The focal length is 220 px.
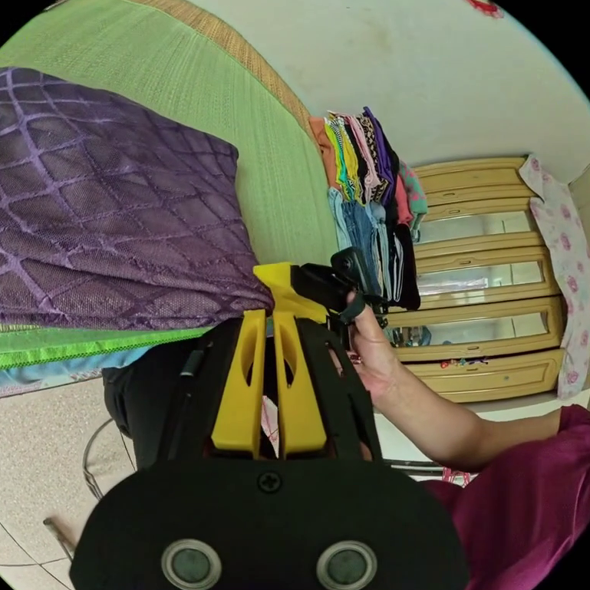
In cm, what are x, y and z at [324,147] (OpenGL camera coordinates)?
(20.7, 94.5, -122.7)

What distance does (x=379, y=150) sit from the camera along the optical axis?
109.4 cm

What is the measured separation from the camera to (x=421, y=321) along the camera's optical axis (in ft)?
6.840

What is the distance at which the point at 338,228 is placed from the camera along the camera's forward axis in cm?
116.0

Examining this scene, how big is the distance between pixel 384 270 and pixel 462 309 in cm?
117.4

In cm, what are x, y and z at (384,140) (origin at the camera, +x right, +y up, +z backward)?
(56.7, 95.1, -109.5)

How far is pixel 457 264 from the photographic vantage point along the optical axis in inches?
75.41

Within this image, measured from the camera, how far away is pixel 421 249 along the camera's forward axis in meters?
2.061

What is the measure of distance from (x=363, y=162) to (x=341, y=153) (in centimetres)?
13.8

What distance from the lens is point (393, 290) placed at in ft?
4.982

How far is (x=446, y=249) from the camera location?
77.07 inches

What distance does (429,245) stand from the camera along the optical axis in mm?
2025

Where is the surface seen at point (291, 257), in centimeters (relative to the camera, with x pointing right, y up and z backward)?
(-0.8, 11.7, -67.3)

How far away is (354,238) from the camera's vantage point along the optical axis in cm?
111.4
